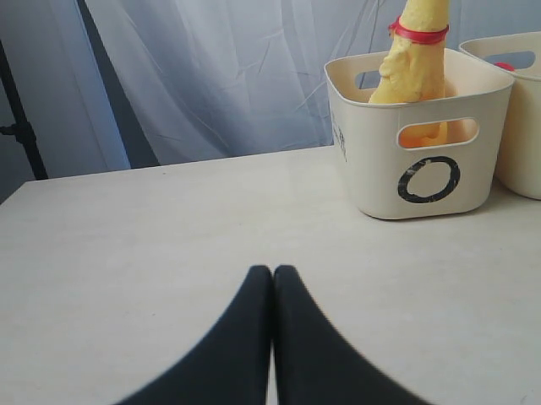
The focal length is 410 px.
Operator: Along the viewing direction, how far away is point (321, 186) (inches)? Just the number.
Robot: 22.9
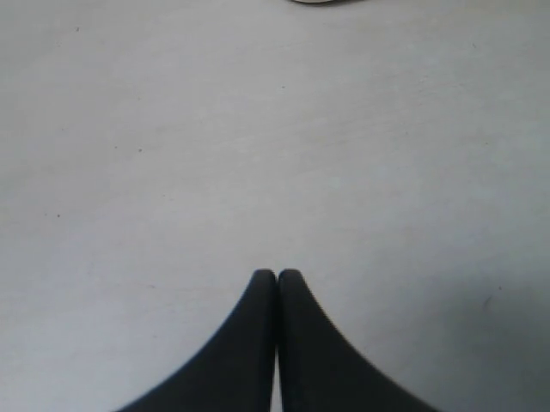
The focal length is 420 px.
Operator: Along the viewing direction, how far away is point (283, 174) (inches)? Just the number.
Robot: 10.0
